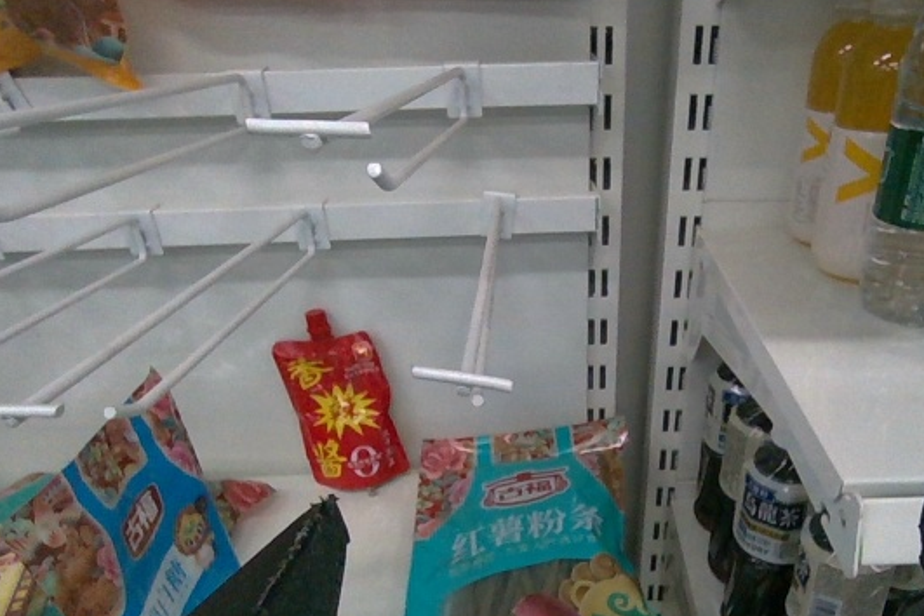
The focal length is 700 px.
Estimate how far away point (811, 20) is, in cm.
51.7
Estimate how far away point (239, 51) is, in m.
0.489
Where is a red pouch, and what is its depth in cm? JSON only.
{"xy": [334, 381], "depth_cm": 62.7}
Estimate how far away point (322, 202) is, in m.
0.533
